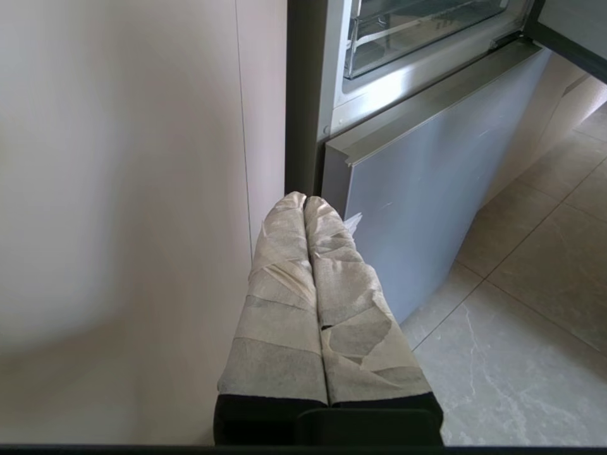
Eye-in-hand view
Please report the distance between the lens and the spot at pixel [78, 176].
0.347 metres, roughly.

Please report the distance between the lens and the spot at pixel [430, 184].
0.759 metres, roughly.

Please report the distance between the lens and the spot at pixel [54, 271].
0.380 metres, roughly.

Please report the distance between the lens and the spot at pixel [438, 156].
0.707 metres, roughly.

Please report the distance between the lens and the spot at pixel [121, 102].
0.340 metres, roughly.

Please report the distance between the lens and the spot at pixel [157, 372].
0.606 metres, roughly.

